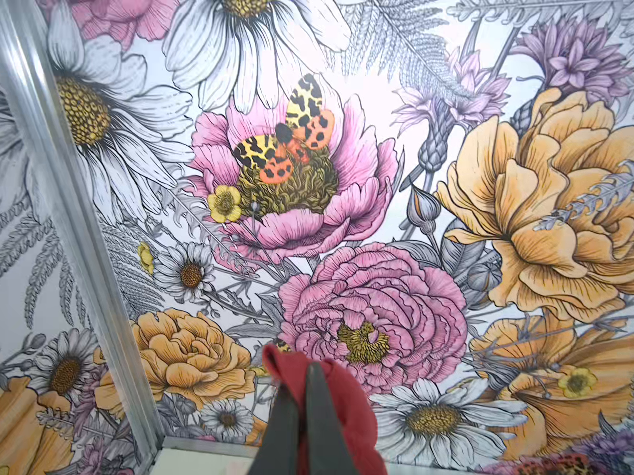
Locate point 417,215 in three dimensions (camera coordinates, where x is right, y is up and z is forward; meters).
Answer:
(0.152, 0.033, 0.415)

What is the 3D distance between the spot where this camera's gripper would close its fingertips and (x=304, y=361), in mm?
7

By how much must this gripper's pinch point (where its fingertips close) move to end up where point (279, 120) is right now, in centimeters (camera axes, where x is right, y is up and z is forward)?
(-5.0, 20.7, 28.2)

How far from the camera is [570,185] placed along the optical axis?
0.38 metres

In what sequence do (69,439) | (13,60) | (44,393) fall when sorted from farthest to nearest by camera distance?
(69,439)
(44,393)
(13,60)

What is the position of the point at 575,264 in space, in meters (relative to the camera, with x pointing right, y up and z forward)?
(0.386, -0.037, 0.423)

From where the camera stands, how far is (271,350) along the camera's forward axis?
103 millimetres

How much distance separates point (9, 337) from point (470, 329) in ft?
2.32

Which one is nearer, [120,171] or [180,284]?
[120,171]

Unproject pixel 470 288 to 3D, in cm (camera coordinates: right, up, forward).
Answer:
(24.9, -7.7, 45.2)

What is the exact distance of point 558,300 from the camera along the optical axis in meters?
0.45

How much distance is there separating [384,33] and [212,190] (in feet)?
1.04

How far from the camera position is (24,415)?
379mm

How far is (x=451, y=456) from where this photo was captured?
602 mm

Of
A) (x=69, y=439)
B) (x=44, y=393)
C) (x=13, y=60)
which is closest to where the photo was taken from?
(x=13, y=60)

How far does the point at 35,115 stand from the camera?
361 millimetres

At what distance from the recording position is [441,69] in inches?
13.51

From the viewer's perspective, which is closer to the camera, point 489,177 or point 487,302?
point 489,177

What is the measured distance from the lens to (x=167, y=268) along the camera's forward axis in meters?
0.48

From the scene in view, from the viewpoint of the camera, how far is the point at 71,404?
45.2 cm

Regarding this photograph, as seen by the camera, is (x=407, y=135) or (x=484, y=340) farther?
(x=484, y=340)

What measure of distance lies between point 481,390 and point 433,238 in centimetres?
31.2

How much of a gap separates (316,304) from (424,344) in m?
0.21

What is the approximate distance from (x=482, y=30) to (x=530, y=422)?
643 millimetres

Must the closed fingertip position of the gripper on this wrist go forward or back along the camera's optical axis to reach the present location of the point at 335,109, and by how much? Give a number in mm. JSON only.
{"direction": "forward", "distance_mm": 273}

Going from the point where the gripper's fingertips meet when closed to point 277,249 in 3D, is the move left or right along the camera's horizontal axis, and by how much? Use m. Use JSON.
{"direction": "left", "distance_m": 0.063}

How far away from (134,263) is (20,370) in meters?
0.20
